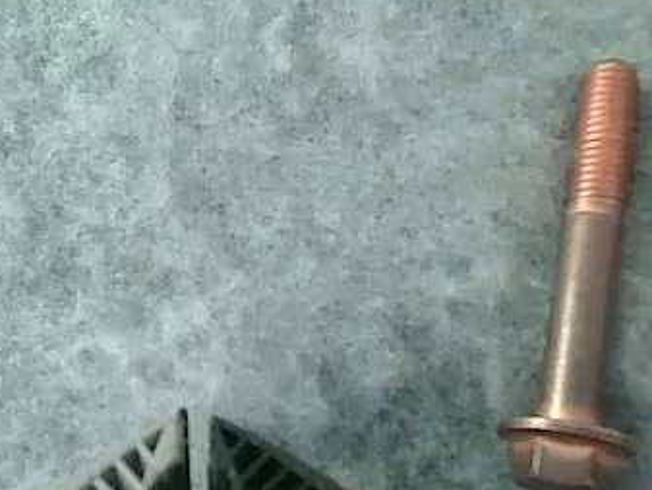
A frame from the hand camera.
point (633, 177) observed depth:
14.6cm
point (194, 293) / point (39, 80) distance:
5.2cm
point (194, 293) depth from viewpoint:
14.9cm
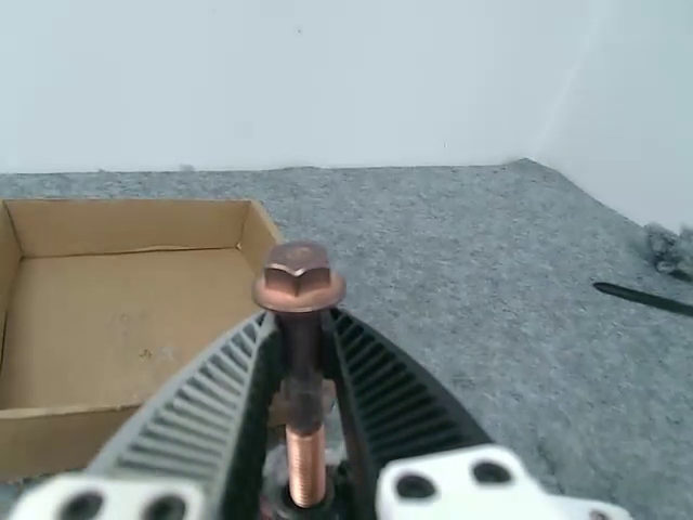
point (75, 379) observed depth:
21.7cm
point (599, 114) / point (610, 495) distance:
44.8cm
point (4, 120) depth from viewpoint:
34.3cm
